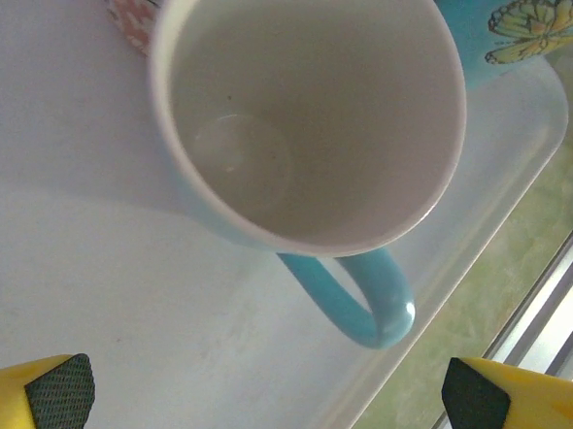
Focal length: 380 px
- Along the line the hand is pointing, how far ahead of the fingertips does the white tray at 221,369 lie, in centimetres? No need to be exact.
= 6
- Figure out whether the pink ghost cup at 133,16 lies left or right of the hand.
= left
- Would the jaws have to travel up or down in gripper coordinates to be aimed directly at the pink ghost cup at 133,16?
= up
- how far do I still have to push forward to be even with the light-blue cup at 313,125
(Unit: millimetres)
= 95
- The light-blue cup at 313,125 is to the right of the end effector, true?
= yes
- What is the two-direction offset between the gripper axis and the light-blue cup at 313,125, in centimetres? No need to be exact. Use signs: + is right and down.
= (2, -3)
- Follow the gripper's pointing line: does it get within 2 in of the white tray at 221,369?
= no
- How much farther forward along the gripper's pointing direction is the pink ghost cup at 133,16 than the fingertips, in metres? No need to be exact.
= 0.11
